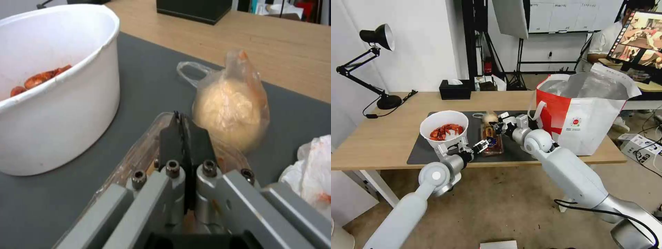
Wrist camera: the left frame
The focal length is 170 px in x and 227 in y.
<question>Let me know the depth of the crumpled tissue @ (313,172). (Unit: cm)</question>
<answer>Its depth is about 16.4 centimeters.</answer>
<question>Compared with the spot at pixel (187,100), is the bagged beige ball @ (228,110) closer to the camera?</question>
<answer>Yes.</answer>
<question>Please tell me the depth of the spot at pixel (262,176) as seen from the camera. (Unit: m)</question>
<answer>Roughly 0.184 meters from the viewpoint.</answer>
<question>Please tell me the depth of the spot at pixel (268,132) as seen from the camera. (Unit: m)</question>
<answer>Depth: 0.222 meters.</answer>
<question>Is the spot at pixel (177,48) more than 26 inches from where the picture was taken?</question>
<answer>No.</answer>
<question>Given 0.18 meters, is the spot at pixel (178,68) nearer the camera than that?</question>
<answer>No.</answer>
